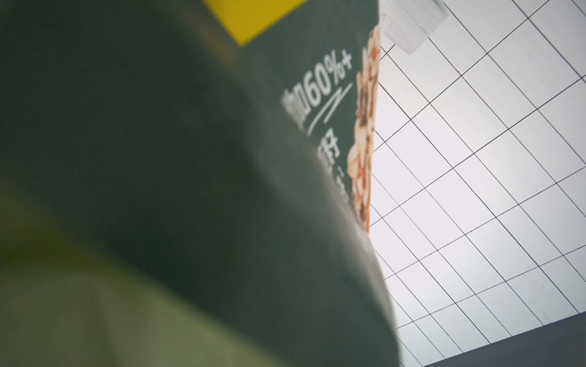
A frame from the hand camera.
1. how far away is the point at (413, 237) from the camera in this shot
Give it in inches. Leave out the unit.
25.4
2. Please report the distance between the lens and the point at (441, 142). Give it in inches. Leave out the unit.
22.1
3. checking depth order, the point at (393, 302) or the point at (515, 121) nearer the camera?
point at (515, 121)
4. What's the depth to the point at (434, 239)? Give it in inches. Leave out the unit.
24.8
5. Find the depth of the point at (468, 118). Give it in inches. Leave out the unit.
21.0
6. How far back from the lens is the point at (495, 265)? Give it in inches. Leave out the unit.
23.8
